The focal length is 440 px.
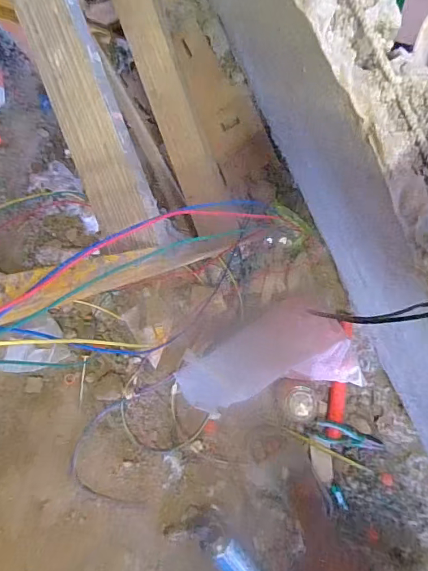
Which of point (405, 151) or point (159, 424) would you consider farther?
point (159, 424)

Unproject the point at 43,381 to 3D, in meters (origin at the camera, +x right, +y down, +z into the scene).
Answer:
(-0.449, 0.251, 1.155)

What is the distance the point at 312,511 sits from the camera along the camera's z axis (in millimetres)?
1163

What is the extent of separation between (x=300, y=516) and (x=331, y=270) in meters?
0.63

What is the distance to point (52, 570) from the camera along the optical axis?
117.3 centimetres

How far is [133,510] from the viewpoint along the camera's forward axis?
118.7 cm

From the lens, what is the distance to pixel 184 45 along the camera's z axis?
42.20 inches

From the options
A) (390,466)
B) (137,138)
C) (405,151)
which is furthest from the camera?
(390,466)

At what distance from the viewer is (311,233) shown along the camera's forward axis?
110.2 centimetres

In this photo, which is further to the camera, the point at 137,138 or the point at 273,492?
the point at 273,492

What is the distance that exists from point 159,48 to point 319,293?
0.67 meters

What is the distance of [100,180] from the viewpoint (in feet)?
1.96

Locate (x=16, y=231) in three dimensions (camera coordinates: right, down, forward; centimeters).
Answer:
(-52.7, -14.5, 115.0)

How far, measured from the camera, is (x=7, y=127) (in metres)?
1.13

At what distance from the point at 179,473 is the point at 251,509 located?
206mm

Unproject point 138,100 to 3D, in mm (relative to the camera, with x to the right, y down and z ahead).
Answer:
(-204, -497, 1155)

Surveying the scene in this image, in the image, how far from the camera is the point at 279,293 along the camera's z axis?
1.12 meters

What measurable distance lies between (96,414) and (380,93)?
99.0 cm

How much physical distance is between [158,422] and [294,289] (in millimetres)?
499

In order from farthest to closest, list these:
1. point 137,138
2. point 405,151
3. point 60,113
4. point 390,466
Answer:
point 390,466 → point 137,138 → point 60,113 → point 405,151

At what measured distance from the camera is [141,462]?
1.19 metres

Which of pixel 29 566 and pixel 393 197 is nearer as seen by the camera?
pixel 393 197

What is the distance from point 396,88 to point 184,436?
0.95 metres
